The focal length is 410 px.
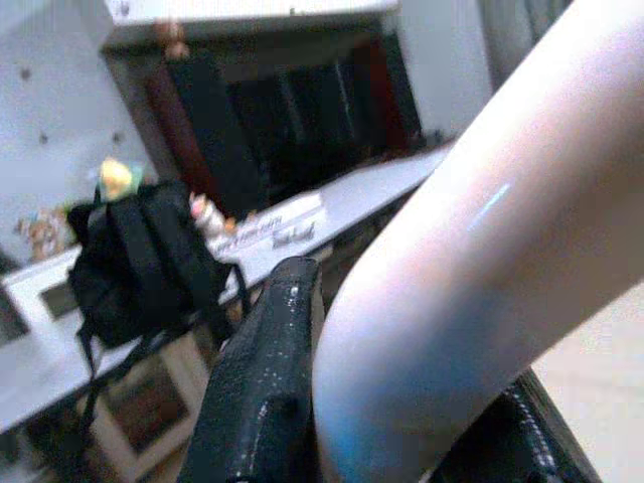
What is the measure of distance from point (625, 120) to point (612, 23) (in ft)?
0.05

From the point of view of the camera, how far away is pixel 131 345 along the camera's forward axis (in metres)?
0.79

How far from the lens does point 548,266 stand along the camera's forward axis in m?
0.06

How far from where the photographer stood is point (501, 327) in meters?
0.06

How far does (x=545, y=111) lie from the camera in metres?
0.06

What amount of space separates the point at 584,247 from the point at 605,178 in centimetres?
1.0

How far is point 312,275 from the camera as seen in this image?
0.08 meters

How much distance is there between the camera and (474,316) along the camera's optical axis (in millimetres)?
63

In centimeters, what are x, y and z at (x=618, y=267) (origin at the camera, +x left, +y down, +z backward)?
(-4.4, 0.4, -6.0)

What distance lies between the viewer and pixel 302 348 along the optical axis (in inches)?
2.54

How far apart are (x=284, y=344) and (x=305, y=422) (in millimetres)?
12

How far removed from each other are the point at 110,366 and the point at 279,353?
833mm

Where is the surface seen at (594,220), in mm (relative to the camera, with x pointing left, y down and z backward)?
(-39, -3, -58)

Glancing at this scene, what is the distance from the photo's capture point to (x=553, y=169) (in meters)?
0.06

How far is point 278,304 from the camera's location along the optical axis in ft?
0.23

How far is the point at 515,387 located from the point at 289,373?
40mm

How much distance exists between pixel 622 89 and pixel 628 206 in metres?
0.02

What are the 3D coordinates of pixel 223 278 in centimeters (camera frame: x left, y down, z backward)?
(21.4, 8.6, -87.4)
